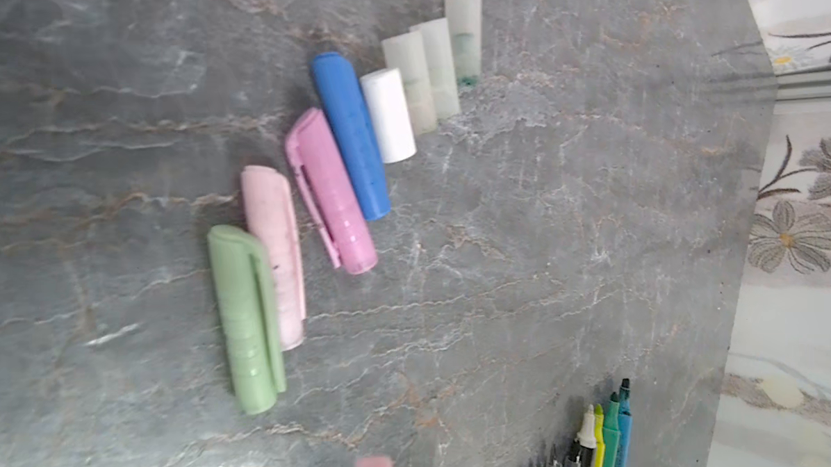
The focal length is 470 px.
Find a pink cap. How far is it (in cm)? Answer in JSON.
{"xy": [309, 145], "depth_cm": 15.6}
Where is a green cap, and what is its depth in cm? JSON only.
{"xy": [240, 261], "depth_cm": 14.2}
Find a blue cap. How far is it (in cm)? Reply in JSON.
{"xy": [332, 70], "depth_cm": 15.8}
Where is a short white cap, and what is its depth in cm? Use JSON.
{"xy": [383, 87], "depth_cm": 17.0}
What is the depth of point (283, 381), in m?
0.154
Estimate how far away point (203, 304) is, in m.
0.148
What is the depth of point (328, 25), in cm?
16.6
